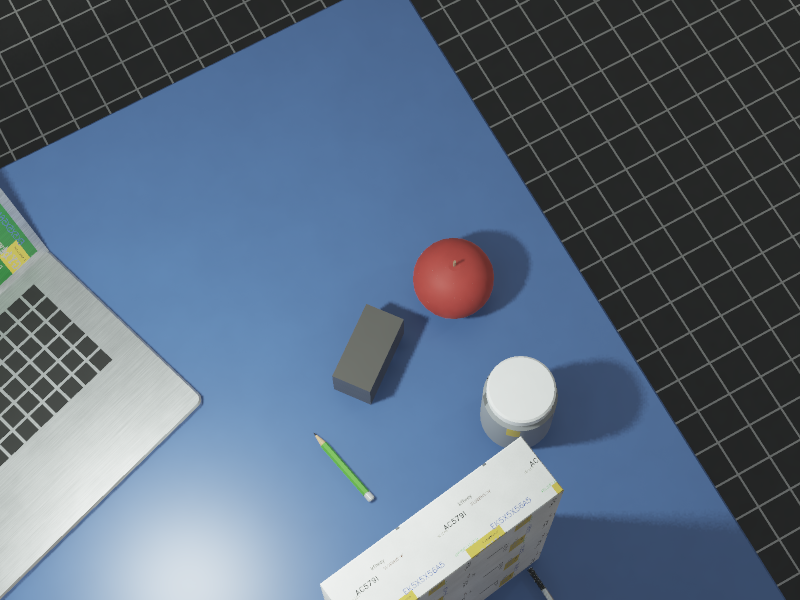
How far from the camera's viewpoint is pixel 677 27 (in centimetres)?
257.0

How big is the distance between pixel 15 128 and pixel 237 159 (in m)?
0.88

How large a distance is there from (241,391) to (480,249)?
26.6 cm

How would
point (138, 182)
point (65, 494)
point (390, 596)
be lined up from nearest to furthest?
1. point (390, 596)
2. point (65, 494)
3. point (138, 182)

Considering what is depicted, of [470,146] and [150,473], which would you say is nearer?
[150,473]

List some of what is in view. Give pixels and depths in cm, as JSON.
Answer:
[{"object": "pencil", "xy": [345, 469], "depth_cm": 163.1}]

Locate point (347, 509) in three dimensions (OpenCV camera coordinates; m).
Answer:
(-0.049, 0.196, 1.626)

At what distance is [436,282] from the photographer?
64.13 inches

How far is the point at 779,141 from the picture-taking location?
2508 millimetres

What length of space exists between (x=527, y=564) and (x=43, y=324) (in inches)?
20.31

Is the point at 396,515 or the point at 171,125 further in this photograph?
the point at 171,125

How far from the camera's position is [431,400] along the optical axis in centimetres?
166.0

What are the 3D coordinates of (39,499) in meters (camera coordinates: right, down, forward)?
(-0.335, 0.186, 1.618)

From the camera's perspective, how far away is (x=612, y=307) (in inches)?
95.56

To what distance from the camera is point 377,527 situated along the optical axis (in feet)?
5.31

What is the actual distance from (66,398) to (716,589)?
24.95 inches

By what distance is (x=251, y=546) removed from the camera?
1615mm

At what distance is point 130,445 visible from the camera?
1635 millimetres
